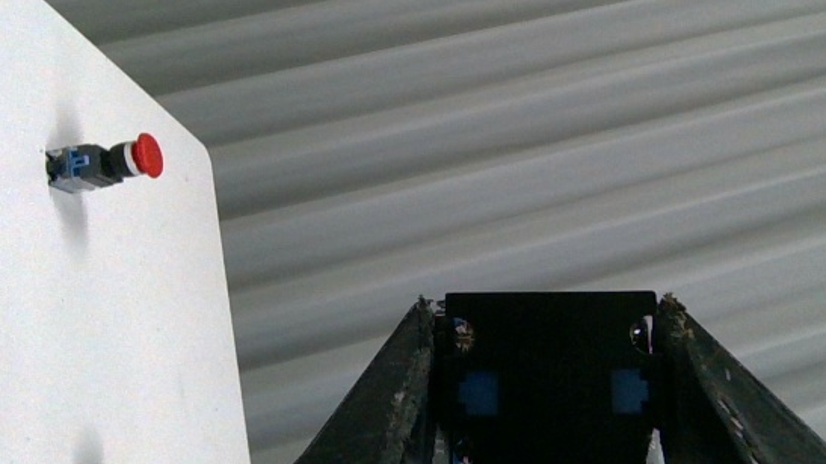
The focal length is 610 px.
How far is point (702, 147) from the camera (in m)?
1.177
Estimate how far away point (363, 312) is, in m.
1.073
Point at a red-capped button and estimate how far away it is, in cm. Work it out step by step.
Pixel: (145, 151)
Endpoints: (147, 133), (147, 174)
Span in the image = 174 - 133 = 41 px
Physical span: about 3.2 cm
Distance from the camera = focal length * physical span / span in the image = 610 * 3.2 / 41 = 47.6 cm
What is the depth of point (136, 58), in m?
1.138
